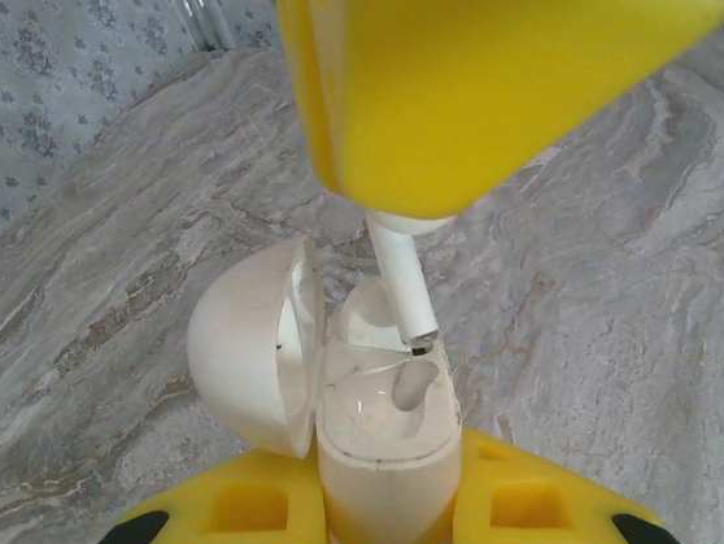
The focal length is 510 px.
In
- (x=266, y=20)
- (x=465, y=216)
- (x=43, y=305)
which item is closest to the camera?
(x=465, y=216)

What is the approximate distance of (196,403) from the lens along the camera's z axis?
0.320m

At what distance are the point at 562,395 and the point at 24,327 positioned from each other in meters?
0.400

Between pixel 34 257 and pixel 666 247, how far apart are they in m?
0.515

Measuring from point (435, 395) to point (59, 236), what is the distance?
507 millimetres

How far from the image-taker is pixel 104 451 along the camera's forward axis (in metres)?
0.313

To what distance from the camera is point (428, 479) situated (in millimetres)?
63

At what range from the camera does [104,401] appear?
0.339 meters

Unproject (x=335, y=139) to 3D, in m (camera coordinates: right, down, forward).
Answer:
(-0.003, -0.014, 0.056)

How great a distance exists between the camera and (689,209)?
13.05 inches

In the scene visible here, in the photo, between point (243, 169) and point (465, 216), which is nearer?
point (465, 216)

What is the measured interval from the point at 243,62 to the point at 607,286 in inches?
21.38

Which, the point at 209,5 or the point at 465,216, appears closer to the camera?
the point at 465,216

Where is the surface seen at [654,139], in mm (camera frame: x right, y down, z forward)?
(228, -103, 384)

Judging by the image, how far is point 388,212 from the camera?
0.062 m

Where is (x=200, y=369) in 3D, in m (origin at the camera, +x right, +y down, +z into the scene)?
(-0.021, 0.013, 0.066)

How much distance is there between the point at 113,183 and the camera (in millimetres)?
526

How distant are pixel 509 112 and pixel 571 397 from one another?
0.833 ft

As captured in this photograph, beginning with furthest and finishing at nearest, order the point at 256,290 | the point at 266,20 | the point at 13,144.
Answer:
the point at 266,20 → the point at 13,144 → the point at 256,290

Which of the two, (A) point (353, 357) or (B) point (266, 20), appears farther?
(B) point (266, 20)

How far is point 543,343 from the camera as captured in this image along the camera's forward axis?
0.292 m

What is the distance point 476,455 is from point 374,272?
0.287m

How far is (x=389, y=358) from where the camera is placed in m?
0.082
